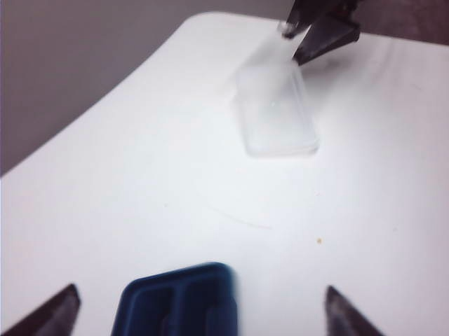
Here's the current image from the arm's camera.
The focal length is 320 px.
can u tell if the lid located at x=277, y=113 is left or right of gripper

right

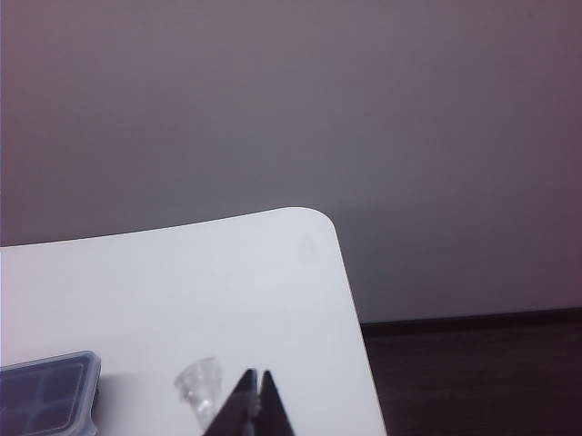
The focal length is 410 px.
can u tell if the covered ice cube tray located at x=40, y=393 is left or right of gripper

left

